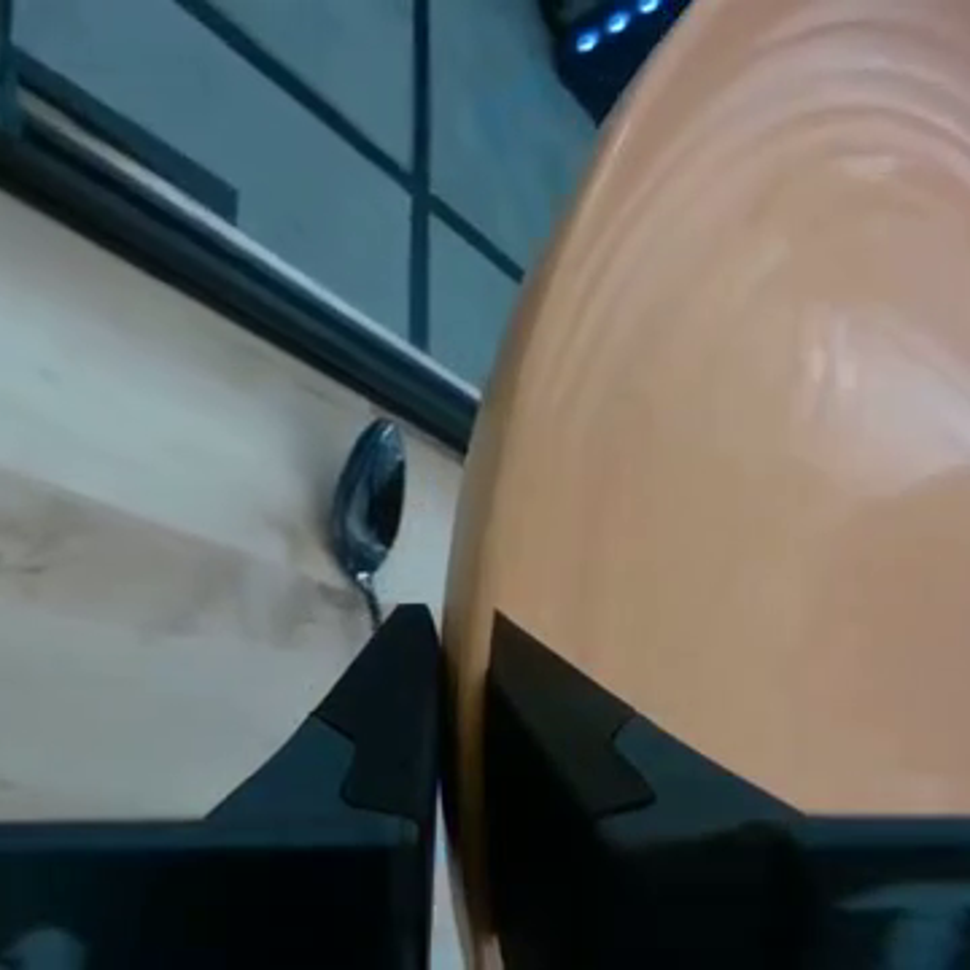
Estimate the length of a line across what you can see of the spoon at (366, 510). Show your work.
Physical size ≈ 6.8 cm
Edge pixels: (353, 578), (385, 420)
Size in the image = √((385 − 353)² + (578 − 420)²) = 161 px
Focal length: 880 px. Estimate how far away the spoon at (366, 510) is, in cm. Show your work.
Distance from the camera = focal length × physical size ÷ size in the image = 880 × 6.8 ÷ 161 = 37.2 cm
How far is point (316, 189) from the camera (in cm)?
196.8
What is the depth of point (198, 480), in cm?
32.3
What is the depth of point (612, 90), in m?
3.383
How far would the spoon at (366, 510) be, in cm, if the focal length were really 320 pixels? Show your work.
Distance from the camera = focal length × physical size ÷ size in the image = 320 × 6.8 ÷ 161 = 13.5 cm
